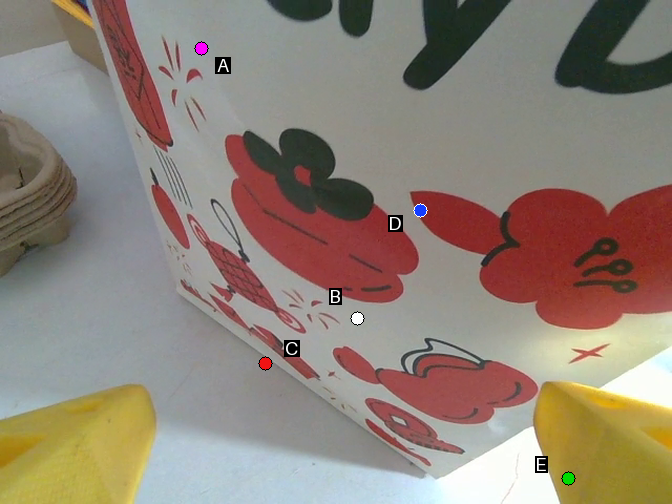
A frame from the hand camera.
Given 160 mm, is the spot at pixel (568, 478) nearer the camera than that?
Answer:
Yep
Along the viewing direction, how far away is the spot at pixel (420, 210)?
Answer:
99 mm
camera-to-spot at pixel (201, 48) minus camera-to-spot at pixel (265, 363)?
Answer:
-165 mm
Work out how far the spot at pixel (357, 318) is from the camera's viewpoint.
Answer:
149 mm
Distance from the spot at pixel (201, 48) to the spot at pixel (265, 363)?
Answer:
207 mm
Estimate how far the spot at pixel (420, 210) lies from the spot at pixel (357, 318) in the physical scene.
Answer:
62 mm
